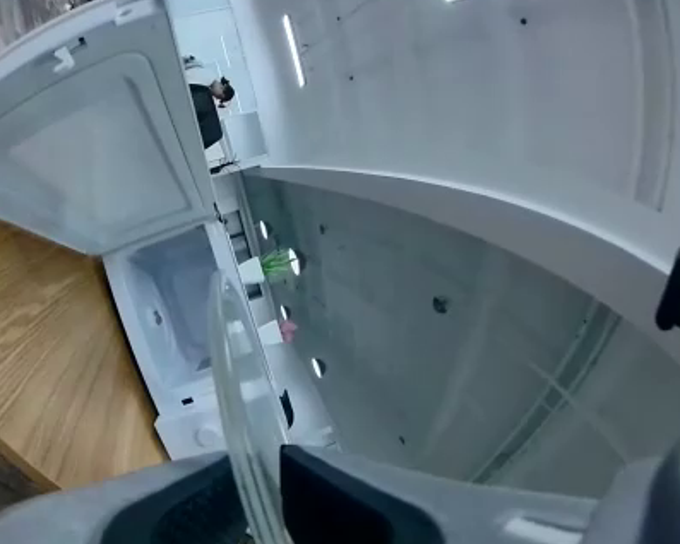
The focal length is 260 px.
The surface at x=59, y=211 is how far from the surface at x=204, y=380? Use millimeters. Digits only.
358
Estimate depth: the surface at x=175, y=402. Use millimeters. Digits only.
366
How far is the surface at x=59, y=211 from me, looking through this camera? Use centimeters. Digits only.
19.7
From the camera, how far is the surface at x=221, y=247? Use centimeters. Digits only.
42.5
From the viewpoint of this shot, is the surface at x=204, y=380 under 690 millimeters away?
yep
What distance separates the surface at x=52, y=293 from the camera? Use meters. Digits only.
0.204
